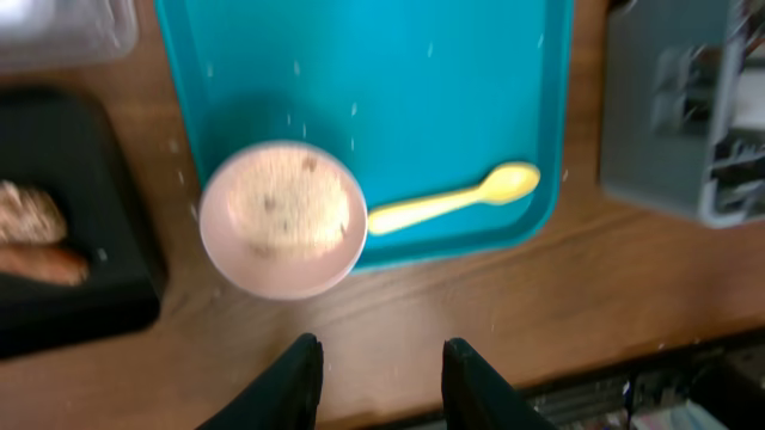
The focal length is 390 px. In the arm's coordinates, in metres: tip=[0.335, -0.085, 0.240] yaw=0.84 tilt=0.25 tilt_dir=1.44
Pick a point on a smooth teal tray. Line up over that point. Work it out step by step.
Smooth teal tray: at (415, 84)
Going straight down, the gripper lands at: (325, 173)
Offset right in the image ≈ 0.075 m
Offset up in the image ≈ 0.065 m
Image right, in the arm's axes = (cos(yaw), sin(yaw)) = (cos(0.84), sin(0.84)) = (0.667, 0.745)
Image up, in the arm's axes = (-sin(yaw), cos(yaw)) = (-0.745, 0.667)
Move = offset right · image right + offset up · image up = 0.075 · (0.667, 0.745) + 0.065 · (-0.745, 0.667) = (0.002, 0.099) m
Target = tip + move = (0.335, -0.085) + (0.002, 0.099) = (0.337, 0.014) m
Distance to move = √(0.002² + 0.099²) = 0.099 m
Lined up to begin with (within 0.02 m)? 0.099 ≥ 0.02, so no
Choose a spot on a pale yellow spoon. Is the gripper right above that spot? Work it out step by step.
Pale yellow spoon: at (510, 183)
Going straight down, the gripper lands at: (325, 173)
Offset right in the image ≈ 0.164 m
Offset up in the image ≈ -0.018 m
Image right, in the arm's axes = (cos(yaw), sin(yaw)) = (cos(0.84), sin(0.84)) = (0.667, 0.745)
Image up, in the arm's axes = (-sin(yaw), cos(yaw)) = (-0.745, 0.667)
Move = offset right · image right + offset up · image up = 0.164 · (0.667, 0.745) + (-0.018) · (-0.745, 0.667) = (0.123, 0.110) m
Target = tip + move = (0.335, -0.085) + (0.123, 0.110) = (0.458, 0.025) m
Distance to move = √(0.123² + 0.110²) = 0.165 m
Lined up (within 0.02 m)? 0.165 ≥ 0.02, so no
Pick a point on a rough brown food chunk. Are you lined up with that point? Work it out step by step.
Rough brown food chunk: at (32, 225)
Going straight down, the gripper lands at: (325, 173)
Offset right in the image ≈ -0.207 m
Offset up in the image ≈ -0.031 m
Image right, in the arm's axes = (cos(yaw), sin(yaw)) = (cos(0.84), sin(0.84)) = (0.667, 0.745)
Image up, in the arm's axes = (-sin(yaw), cos(yaw)) = (-0.745, 0.667)
Move = offset right · image right + offset up · image up = -0.207 · (0.667, 0.745) + (-0.031) · (-0.745, 0.667) = (-0.115, -0.175) m
Target = tip + move = (0.335, -0.085) + (-0.115, -0.175) = (0.220, -0.260) m
Distance to move = √((-0.115)² + (-0.175)²) = 0.209 m
Lined up (within 0.02 m)? 0.209 ≥ 0.02, so no
